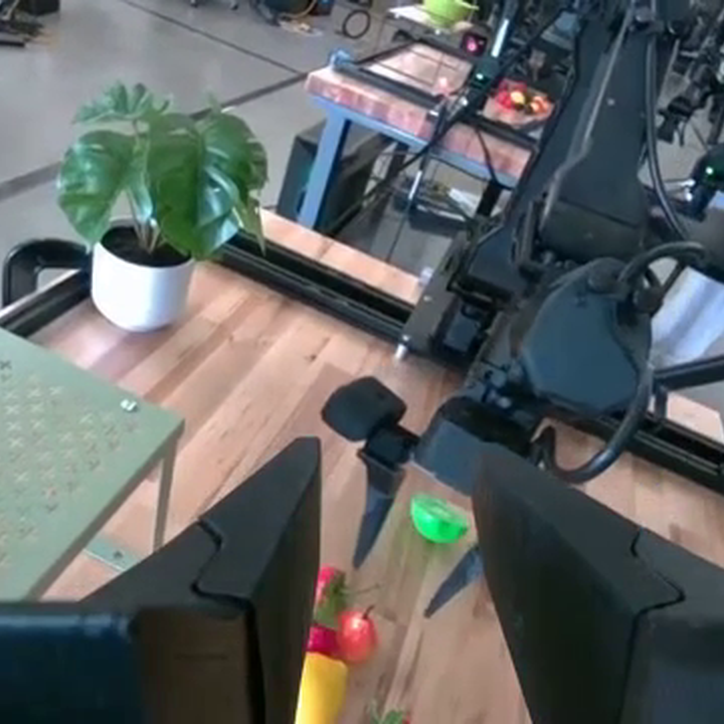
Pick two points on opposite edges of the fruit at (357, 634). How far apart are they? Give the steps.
True size ≈ 3.2 cm
Edge pixels: (357, 612), (357, 662)
Size in the image = 662 - 612 = 50 px
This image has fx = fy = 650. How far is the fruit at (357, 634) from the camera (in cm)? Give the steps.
Distance from the camera = focal length × true size / size in the image = 650 × 3.2 / 50 = 41.6 cm
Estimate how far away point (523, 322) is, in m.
0.351
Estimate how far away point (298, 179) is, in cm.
218.9
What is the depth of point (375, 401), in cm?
41.9
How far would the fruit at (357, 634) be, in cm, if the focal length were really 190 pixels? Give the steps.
Distance from the camera = focal length × true size / size in the image = 190 × 3.2 / 50 = 12.2 cm
